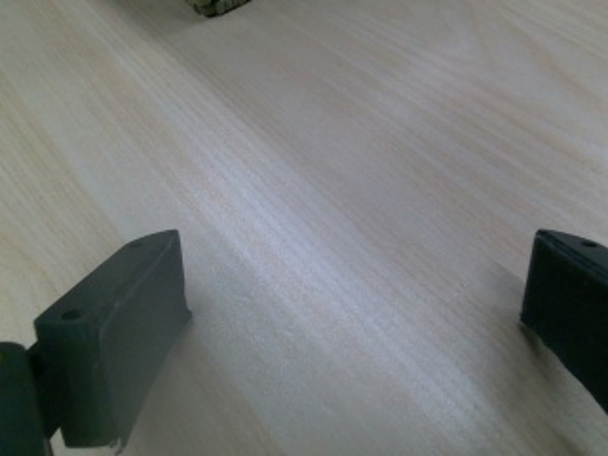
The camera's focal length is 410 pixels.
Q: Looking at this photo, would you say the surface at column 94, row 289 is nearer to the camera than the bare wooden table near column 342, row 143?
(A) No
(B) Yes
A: (B) Yes
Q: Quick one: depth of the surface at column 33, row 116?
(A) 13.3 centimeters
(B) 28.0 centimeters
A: (A) 13.3 centimeters
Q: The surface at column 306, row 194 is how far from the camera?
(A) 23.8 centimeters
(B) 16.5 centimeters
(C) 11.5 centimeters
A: (C) 11.5 centimeters
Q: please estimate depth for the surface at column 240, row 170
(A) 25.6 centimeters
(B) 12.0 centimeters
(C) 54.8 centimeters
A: (B) 12.0 centimeters
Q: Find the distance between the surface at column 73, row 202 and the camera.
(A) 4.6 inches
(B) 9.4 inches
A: (A) 4.6 inches
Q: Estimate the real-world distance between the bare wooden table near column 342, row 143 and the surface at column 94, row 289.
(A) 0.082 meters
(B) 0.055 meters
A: (A) 0.082 meters
